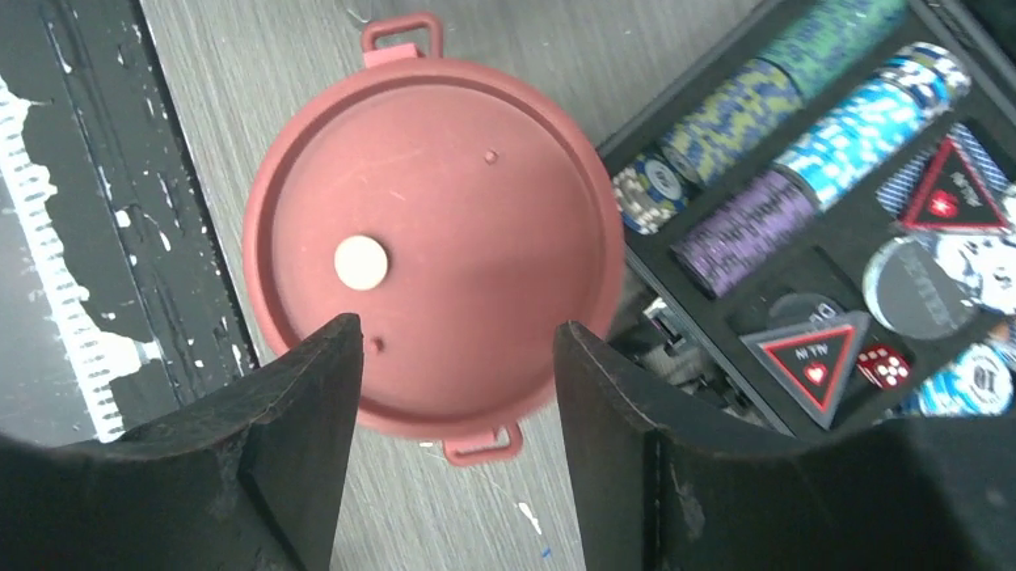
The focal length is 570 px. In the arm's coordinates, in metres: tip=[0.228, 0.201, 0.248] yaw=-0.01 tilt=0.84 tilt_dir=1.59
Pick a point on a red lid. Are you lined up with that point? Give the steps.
Red lid: at (434, 223)
Spot straight below the gripper: (464, 302)
Gap right in the picture ~ -0.011 m
Gap up in the picture ~ 0.031 m
Picture right, in the arm's axes = (cos(yaw), sin(yaw)) = (cos(-0.01), sin(-0.01)) = (1.000, -0.010)
Picture up, in the arm's axes = (-sin(yaw), cos(yaw)) = (0.010, 1.000)
Move = gap right * picture right + gap up * picture up = -0.011 * (1.000, -0.010) + 0.031 * (0.010, 1.000) = (-0.011, 0.031) m
Goal = tip + move = (0.228, 0.201) + (-0.011, 0.031) = (0.217, 0.232) m
Distance to move = sqrt((-0.011)**2 + 0.031**2) = 0.033 m
Lined up (within 0.02 m)? 0.033 >= 0.02, so no
